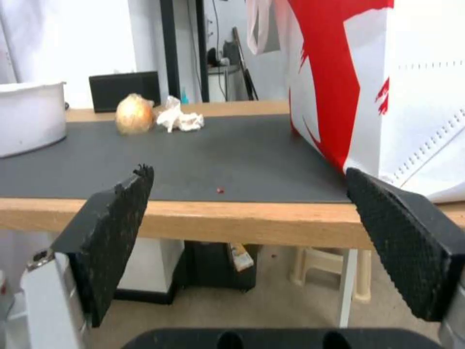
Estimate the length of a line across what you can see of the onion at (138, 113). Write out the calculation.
Real span ≈ 7.9 cm
Edge pixels: (116, 113), (152, 113)
Apparent span = 152 − 116 = 36 px
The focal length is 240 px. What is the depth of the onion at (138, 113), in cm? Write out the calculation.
Depth = focal length × real span / apparent span = 240 × 7.9 / 36 = 52.7 cm
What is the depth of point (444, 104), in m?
0.21
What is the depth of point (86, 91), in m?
1.01
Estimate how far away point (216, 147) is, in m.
0.43
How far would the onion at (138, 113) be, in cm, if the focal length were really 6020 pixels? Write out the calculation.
Depth = focal length × real span / apparent span = 6020 × 7.9 / 36 = 1321.1 cm
